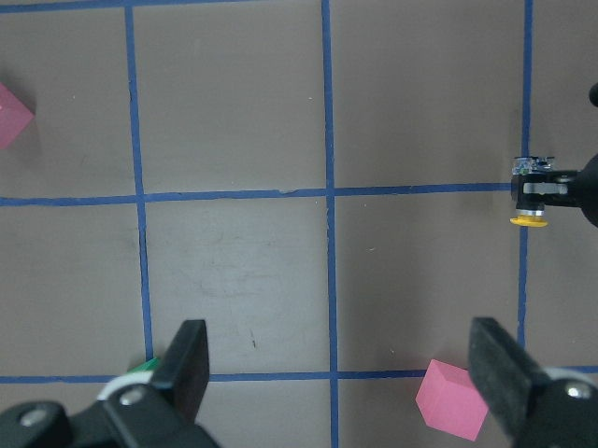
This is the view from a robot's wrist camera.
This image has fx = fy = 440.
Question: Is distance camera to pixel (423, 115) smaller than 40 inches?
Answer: yes

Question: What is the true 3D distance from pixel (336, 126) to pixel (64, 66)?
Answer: approximately 13.3 inches

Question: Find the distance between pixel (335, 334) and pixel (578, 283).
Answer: approximately 12.3 inches

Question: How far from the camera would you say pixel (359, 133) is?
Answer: approximately 21.0 inches

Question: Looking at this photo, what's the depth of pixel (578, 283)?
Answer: approximately 21.5 inches

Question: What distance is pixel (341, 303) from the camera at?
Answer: approximately 21.8 inches

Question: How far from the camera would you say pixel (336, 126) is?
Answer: approximately 21.0 inches

